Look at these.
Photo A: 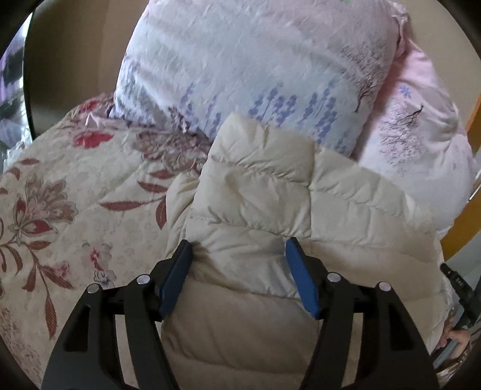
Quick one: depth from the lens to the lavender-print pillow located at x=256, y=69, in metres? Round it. 0.18 meters
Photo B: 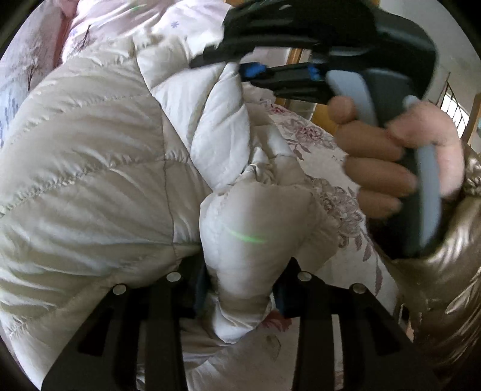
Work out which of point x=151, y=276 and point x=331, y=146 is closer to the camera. Point x=151, y=276
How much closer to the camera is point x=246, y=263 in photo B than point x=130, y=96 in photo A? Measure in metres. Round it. 0.13 meters
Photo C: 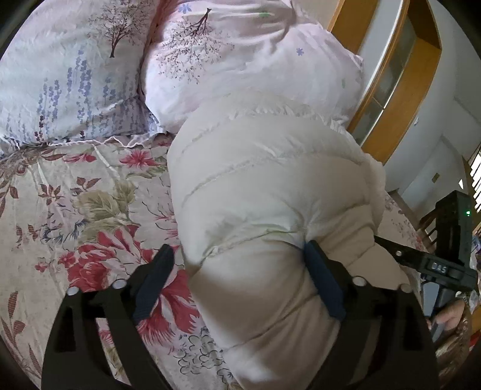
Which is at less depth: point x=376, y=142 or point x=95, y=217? Point x=95, y=217
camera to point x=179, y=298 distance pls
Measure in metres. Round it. 0.13 meters
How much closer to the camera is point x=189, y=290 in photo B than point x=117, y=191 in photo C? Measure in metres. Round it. 0.11 meters
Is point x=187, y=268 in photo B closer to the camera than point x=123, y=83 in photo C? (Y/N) Y
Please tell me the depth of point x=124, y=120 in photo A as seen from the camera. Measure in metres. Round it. 0.22 meters
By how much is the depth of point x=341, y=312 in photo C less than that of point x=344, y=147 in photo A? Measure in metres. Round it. 0.17 meters
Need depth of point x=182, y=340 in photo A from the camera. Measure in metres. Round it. 0.08 meters
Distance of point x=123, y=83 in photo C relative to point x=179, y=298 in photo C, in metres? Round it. 0.28 meters
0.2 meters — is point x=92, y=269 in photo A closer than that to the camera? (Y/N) Y
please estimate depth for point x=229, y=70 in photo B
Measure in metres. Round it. 0.12 meters
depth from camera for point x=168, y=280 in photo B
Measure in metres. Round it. 0.07 meters
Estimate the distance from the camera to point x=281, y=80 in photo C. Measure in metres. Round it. 0.27 meters
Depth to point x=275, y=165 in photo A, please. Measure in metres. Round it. 0.14 meters
